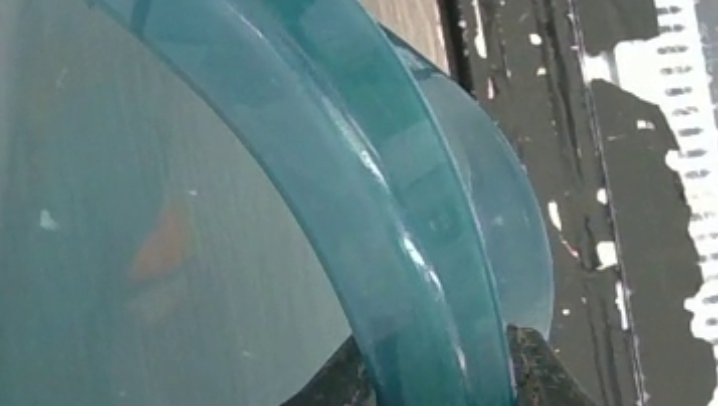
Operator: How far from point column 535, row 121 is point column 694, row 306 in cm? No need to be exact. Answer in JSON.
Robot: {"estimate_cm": 13}
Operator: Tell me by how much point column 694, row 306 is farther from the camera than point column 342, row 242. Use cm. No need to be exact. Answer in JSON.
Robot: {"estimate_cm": 32}
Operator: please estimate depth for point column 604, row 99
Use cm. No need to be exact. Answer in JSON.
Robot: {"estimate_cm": 43}
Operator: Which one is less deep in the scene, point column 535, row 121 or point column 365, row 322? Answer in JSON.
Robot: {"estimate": "point column 365, row 322"}
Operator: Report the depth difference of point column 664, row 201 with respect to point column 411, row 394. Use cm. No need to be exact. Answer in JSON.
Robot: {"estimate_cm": 31}
